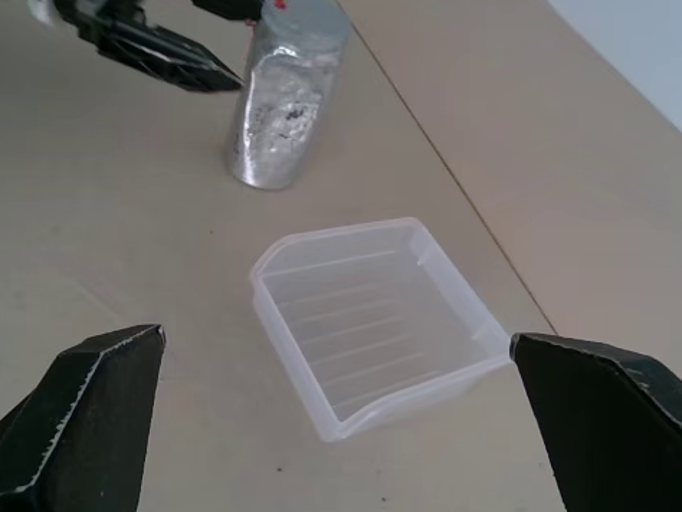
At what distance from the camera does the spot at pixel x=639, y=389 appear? 0.074 m
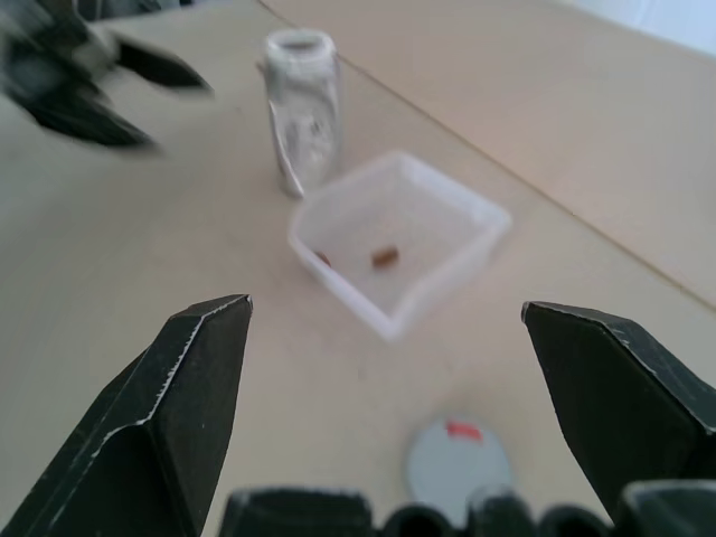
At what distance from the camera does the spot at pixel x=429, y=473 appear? 0.210 m
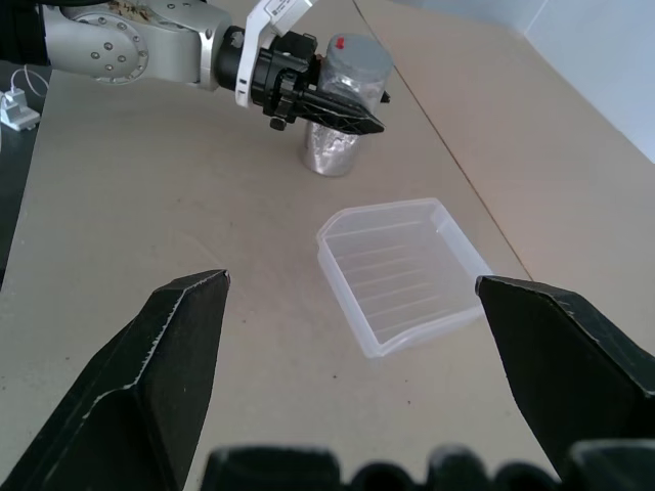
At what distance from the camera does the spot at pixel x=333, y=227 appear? 0.309 m
